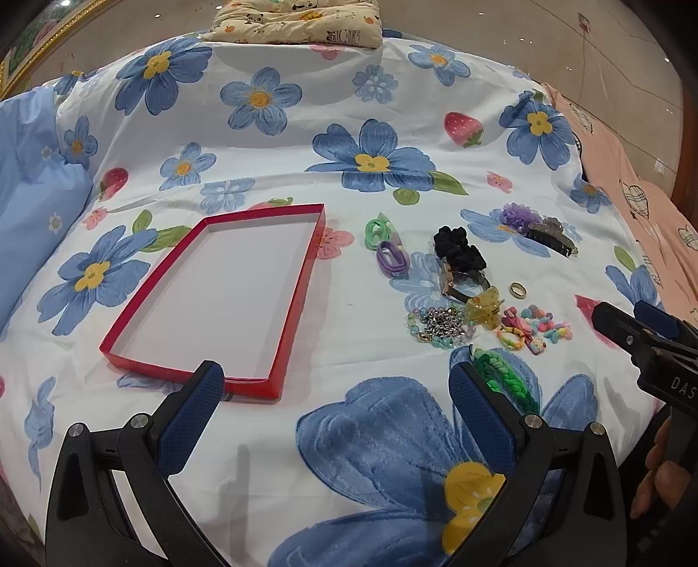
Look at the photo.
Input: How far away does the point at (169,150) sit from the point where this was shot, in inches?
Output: 19.4
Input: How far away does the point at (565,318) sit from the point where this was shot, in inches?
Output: 8.8
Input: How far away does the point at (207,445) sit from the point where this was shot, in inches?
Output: 5.6
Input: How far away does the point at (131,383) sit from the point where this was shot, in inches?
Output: 7.5
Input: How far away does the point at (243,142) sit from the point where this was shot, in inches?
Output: 20.3
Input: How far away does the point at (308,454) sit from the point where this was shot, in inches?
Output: 5.6
